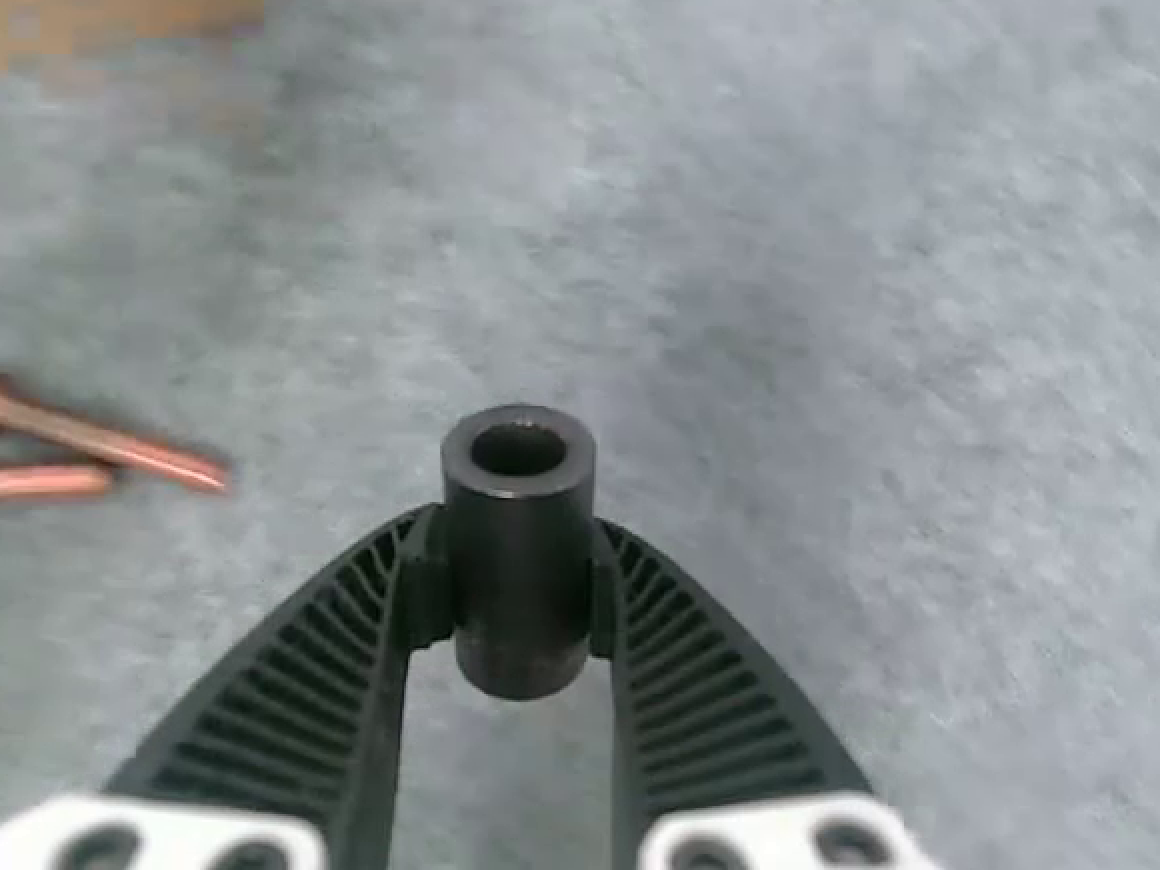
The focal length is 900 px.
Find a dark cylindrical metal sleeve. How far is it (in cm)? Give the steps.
Location: (505, 651)
Opposite edges: (519, 405), (519, 699)
Size in pixels = 699 - 405 = 294 px
Physical size ≈ 4.1 cm
Depth = focal length × physical size / size in pixels = 900 × 4.1 / 294 = 12.6 cm
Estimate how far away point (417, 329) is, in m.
0.26
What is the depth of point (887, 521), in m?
0.26
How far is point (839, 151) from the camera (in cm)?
28.3
